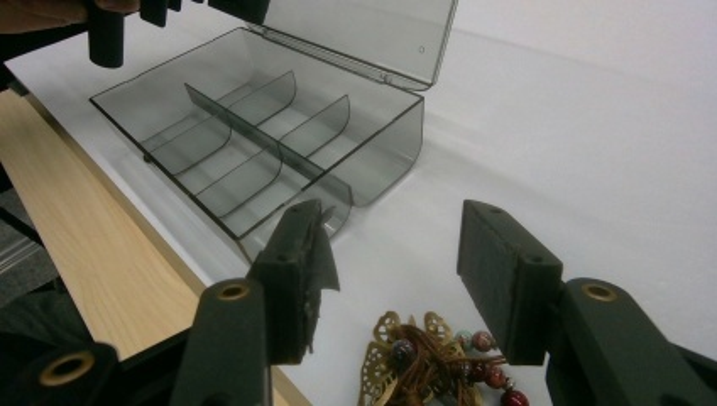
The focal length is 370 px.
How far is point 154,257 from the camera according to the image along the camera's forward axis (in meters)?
0.227

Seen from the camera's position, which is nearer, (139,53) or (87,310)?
(87,310)

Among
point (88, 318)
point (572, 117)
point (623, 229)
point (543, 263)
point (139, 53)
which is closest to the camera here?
point (543, 263)

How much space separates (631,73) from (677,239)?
150 millimetres

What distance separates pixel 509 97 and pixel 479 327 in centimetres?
17.6

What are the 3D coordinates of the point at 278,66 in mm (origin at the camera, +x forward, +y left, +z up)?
(282, 61, 105)

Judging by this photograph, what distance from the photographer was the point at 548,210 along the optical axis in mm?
194

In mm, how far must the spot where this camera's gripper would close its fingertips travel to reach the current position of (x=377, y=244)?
82

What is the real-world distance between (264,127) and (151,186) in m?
0.086

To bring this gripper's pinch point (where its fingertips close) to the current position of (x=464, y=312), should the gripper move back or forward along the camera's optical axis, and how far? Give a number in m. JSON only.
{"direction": "forward", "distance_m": 0.051}

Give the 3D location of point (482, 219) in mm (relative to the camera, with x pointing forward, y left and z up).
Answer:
(88, -30, -4)

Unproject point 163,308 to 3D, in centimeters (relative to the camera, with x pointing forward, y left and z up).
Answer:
(20.1, 10.7, -5.8)

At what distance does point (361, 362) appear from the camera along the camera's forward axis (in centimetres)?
15.3

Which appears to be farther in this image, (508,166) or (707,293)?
(508,166)

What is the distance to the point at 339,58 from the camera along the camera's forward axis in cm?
23.1

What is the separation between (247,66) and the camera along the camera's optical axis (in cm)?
30.7

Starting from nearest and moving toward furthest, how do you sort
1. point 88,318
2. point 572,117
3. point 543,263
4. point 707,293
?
1. point 543,263
2. point 707,293
3. point 88,318
4. point 572,117

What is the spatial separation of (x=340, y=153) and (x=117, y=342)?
0.163 metres

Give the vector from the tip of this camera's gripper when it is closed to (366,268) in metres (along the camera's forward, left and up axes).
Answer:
(0.072, 0.005, -0.026)

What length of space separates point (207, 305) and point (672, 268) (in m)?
0.198

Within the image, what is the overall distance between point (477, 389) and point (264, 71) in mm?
273

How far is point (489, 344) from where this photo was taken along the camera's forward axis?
14.0 cm

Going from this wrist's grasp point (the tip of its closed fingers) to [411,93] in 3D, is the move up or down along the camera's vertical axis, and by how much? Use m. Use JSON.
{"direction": "up", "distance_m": 0.066}

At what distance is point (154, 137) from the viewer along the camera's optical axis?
0.276 m

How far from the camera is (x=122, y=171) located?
0.841 ft

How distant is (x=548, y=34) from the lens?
0.313 m

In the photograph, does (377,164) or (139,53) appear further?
(139,53)
